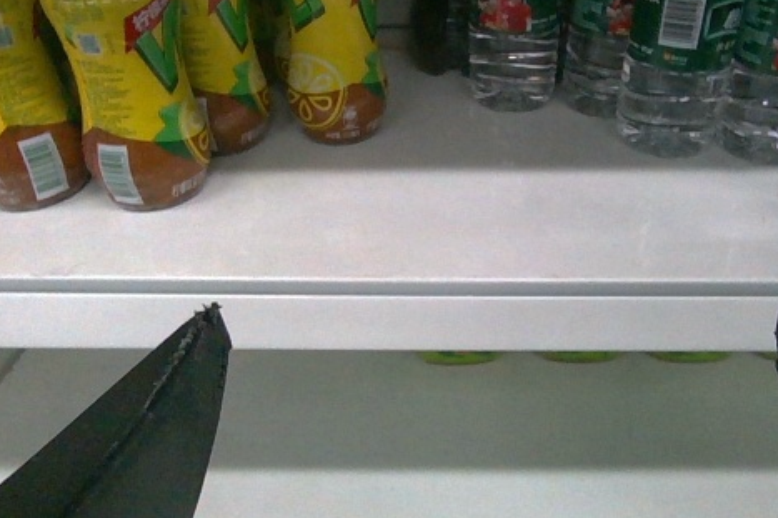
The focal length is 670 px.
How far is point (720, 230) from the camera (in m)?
0.366
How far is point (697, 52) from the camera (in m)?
0.394
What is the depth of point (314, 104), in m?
0.430
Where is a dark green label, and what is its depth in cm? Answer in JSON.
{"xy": [687, 17], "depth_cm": 38.5}
